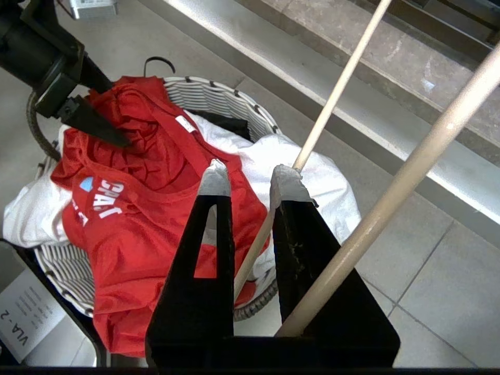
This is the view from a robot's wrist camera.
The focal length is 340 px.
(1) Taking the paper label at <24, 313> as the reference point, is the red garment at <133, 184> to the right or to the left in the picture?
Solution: Right
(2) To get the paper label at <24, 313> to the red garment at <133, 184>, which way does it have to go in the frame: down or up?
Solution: Up
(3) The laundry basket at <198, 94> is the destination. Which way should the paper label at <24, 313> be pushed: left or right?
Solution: Right
